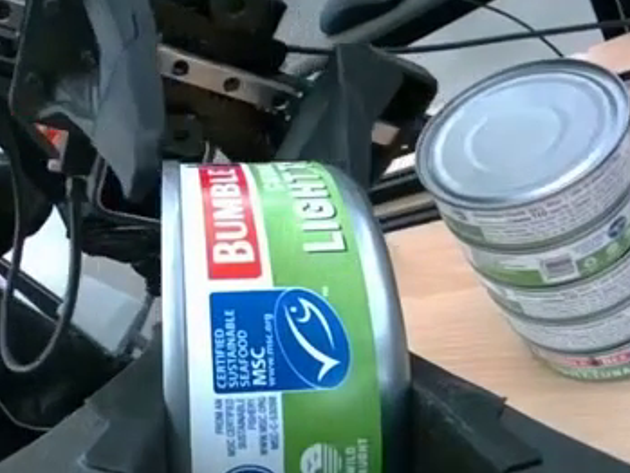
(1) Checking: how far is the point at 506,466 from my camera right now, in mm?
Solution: 66 mm.
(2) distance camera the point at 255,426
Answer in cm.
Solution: 7.7 cm.
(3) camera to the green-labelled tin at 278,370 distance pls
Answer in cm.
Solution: 8.0 cm.
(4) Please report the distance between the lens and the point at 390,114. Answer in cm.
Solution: 25.2 cm.
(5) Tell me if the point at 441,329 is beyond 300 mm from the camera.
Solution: Yes.
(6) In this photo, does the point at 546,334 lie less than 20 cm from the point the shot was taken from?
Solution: No.
